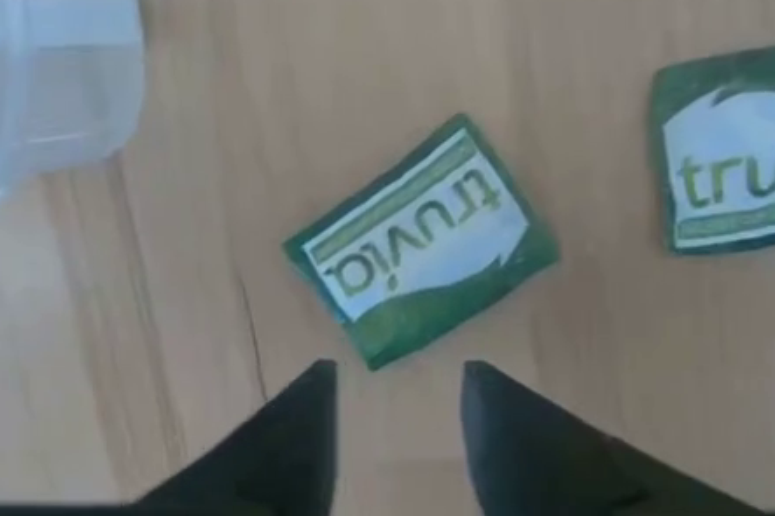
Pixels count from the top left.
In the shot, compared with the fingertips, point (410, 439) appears lower.
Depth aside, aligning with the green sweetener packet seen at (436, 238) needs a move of 10 millimetres to the right and 23 millimetres up.
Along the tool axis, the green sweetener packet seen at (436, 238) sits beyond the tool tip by 24 millimetres.
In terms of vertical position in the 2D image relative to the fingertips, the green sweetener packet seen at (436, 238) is further up.
